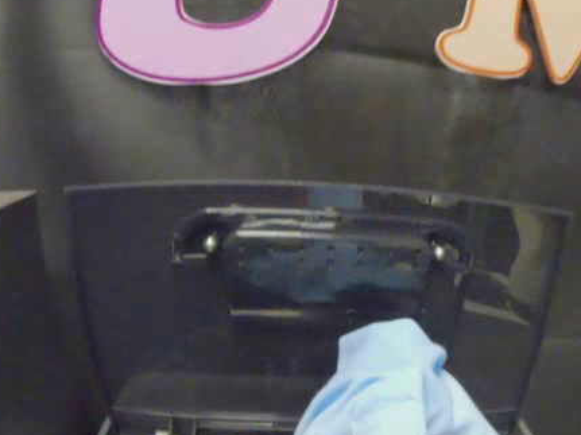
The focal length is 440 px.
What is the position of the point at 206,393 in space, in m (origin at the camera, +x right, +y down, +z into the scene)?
(-0.072, 0.152, 0.315)

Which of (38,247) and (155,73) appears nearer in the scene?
(38,247)

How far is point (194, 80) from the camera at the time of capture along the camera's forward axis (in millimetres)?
449

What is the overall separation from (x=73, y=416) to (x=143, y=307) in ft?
0.439

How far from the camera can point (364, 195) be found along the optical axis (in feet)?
0.894

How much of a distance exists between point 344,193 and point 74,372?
27.2cm

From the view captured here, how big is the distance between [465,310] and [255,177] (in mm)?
282

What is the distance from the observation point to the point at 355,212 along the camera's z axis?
0.275m

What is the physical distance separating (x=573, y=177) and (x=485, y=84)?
0.579ft

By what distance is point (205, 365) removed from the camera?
12.12 inches

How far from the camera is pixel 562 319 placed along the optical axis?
1.745ft

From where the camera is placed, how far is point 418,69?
0.427m

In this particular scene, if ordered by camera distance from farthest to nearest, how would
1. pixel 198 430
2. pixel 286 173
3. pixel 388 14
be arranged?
pixel 286 173, pixel 388 14, pixel 198 430

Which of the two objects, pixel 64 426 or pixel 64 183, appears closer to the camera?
pixel 64 426

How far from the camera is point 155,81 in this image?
452mm

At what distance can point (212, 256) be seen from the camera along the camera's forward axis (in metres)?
0.284

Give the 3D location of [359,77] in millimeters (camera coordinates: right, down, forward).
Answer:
(63, -168, 435)

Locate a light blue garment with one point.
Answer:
(390, 408)
